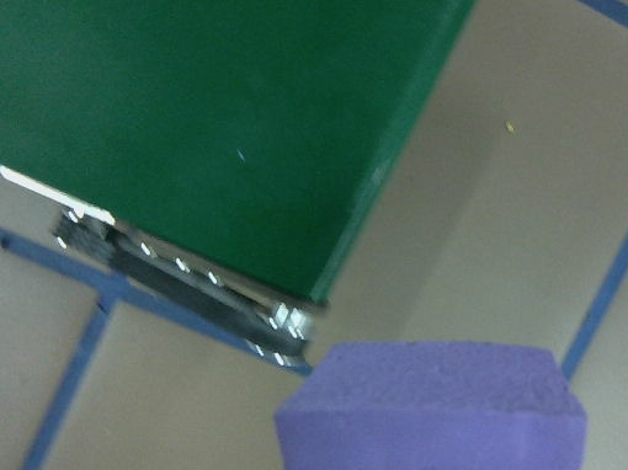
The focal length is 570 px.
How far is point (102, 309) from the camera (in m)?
0.298
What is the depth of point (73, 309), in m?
0.289
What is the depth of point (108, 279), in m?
0.298
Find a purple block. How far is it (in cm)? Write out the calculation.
Position in the image: (424, 446)
Opposite edges: (281, 446), (583, 446)
Size in pixels = 583 - 281 = 302 px
True size: about 6.2 cm
Depth = focal length * true size / size in pixels = 570 * 6.2 / 302 = 11.7 cm
